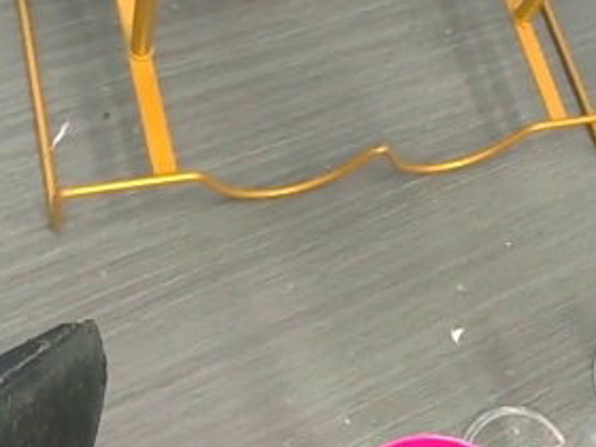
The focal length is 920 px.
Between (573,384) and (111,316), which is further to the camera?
(573,384)

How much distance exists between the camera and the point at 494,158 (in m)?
0.56

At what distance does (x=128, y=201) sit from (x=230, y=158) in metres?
0.06

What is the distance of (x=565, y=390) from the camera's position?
510 mm

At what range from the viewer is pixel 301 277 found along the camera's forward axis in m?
0.50

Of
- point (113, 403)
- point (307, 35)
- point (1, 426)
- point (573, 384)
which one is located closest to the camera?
point (1, 426)

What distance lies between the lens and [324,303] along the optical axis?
50.0 cm

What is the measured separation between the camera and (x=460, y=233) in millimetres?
537

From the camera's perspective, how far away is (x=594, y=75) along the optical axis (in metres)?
0.61

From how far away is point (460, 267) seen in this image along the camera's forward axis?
528 millimetres

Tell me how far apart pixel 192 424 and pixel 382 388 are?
0.10m

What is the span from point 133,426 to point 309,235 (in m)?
0.14

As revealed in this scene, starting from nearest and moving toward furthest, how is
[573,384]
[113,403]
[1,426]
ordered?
[1,426] → [113,403] → [573,384]

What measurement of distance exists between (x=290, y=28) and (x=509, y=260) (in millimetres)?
195

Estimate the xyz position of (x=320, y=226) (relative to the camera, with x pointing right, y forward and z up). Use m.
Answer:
(0.014, 0.519, -0.002)

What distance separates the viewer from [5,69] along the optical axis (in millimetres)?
515

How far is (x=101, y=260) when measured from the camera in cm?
48.3

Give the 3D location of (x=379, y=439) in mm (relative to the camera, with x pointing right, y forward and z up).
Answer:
(44, 476, -113)

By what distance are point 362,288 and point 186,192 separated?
0.361ft

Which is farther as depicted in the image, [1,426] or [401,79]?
[401,79]

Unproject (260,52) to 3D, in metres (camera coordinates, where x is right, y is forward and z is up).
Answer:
(-0.021, 0.556, 0.103)

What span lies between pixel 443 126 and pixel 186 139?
0.522 feet
